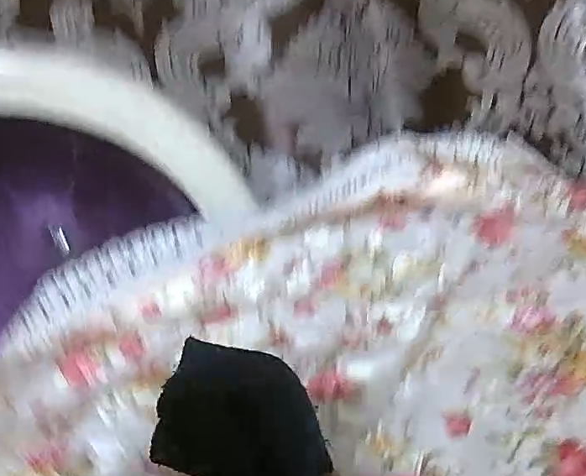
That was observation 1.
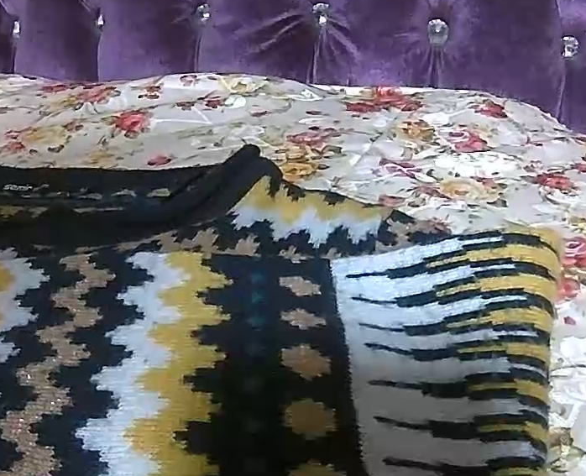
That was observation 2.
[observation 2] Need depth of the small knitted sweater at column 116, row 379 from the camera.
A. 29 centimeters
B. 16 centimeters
B
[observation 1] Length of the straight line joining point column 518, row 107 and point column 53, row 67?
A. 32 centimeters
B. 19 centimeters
A
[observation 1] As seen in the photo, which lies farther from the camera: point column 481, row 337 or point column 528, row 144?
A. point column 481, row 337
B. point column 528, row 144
B
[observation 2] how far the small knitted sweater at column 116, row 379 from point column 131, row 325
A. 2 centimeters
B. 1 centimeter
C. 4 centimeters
A
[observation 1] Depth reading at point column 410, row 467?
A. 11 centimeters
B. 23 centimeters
B
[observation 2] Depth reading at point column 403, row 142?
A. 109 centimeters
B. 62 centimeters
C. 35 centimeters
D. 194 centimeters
C
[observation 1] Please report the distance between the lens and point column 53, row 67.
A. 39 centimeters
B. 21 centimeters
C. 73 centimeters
A
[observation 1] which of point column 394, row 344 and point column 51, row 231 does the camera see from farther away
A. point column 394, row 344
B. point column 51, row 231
B
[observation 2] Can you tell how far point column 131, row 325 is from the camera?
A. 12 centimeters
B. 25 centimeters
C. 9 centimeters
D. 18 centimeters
D
